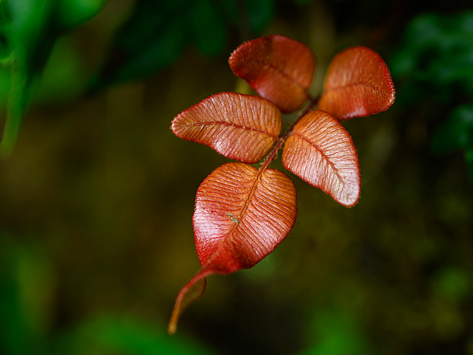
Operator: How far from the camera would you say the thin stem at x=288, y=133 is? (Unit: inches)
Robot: 5.3 inches.
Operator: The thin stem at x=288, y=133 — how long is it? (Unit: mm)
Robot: 28 millimetres.
